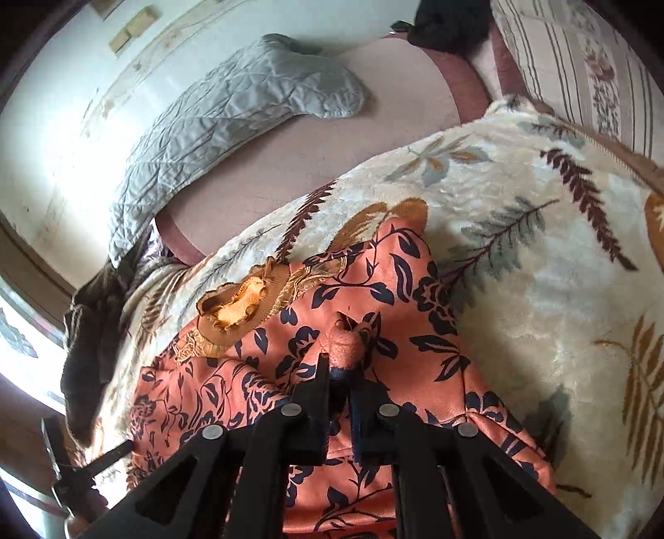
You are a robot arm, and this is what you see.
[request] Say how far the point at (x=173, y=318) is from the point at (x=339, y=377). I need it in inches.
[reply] Just about 17.0 in.
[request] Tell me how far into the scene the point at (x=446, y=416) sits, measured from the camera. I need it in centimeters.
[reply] The camera is 13.0 cm from the point at (x=446, y=416).
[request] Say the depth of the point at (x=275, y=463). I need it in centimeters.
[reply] Looks like 5.3 cm.
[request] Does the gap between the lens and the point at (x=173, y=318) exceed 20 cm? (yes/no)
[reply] yes
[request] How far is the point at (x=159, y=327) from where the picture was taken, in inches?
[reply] The camera is 16.1 in from the point at (x=159, y=327).
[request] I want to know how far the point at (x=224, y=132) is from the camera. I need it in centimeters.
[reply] It's roughly 31.5 cm from the lens.
